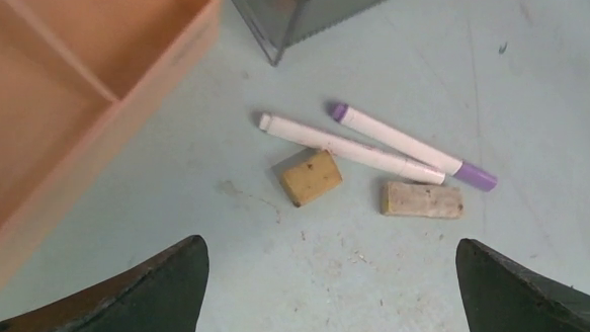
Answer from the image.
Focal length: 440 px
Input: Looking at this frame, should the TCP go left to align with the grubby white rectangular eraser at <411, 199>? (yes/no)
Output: No
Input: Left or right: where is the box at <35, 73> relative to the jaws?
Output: left
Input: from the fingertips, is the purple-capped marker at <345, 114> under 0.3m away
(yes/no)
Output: Yes
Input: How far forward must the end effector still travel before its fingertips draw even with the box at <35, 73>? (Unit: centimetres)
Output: 9.0
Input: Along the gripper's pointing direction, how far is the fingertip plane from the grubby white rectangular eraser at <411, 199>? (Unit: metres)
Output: 0.090
